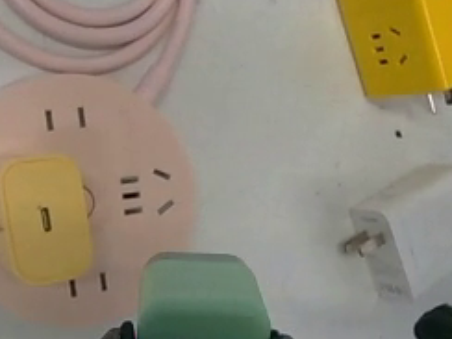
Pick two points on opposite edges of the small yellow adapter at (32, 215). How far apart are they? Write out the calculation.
True size ≈ 4.1 cm
Edge pixels: (29, 158), (36, 284)
Size in the image = √((36 − 29)² + (284 − 158)²) = 126 px
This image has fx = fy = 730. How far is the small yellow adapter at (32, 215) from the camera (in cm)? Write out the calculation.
Depth = focal length × true size ÷ size in the image = 730 × 4.1 ÷ 126 = 23.8 cm
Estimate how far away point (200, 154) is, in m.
0.337
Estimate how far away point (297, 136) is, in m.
0.360
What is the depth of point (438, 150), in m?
0.403
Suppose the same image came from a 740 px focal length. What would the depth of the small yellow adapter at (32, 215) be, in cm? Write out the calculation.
Depth = focal length × true size ÷ size in the image = 740 × 4.1 ÷ 126 = 24.1 cm
